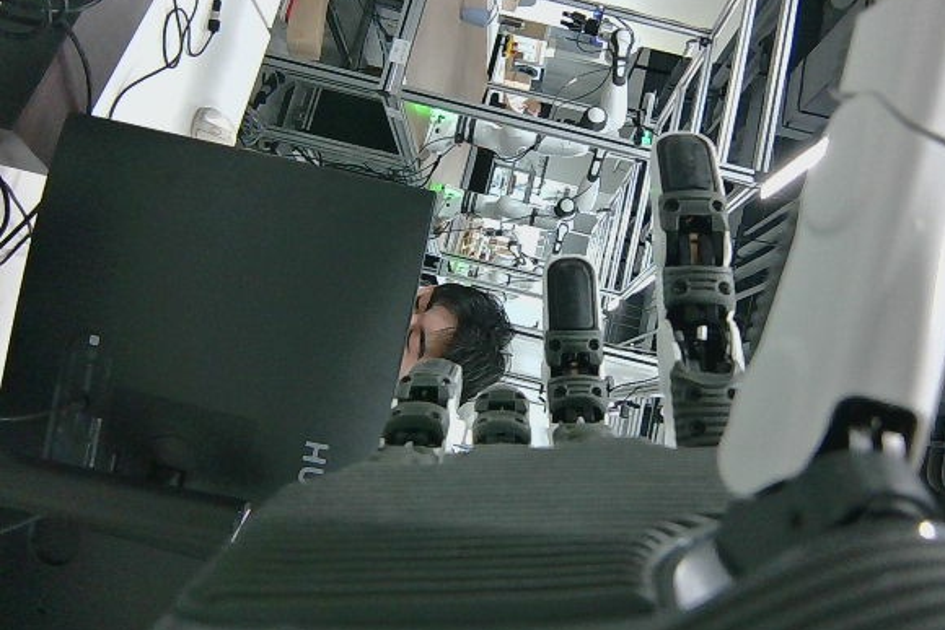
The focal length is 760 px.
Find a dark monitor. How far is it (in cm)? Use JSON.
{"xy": [240, 282], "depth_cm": 61.1}
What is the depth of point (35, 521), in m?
0.62
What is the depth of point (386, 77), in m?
2.32
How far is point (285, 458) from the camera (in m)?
0.61
